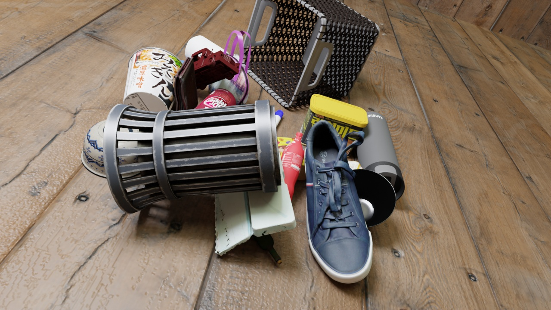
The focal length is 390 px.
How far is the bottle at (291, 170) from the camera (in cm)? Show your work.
Edges: (302, 133), (288, 190)
True span ≈ 10.9 cm
Span in pixels = √((302 - 288)² + (190 - 133)²) = 59 px
Distance from the camera = focal length × true span / span in pixels = 390 × 10.9 / 59 = 72.1 cm
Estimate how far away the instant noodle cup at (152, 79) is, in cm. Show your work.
Edges: (159, 48), (145, 110)
True span ≈ 13.1 cm
Span in pixels = √((159 - 145)² + (110 - 48)²) = 64 px
Distance from the camera = focal length × true span / span in pixels = 390 × 13.1 / 64 = 79.8 cm
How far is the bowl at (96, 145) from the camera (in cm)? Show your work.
Edges: (81, 157), (137, 157)
True span ≈ 9.8 cm
Span in pixels = 137 - 81 = 56 px
Distance from the camera = focal length × true span / span in pixels = 390 × 9.8 / 56 = 68.3 cm
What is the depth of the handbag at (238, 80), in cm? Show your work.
Edges: (237, 30), (212, 91)
True span ≈ 15.4 cm
Span in pixels = √((237 - 212)² + (91 - 30)²) = 66 px
Distance from the camera = focal length × true span / span in pixels = 390 × 15.4 / 66 = 91.0 cm
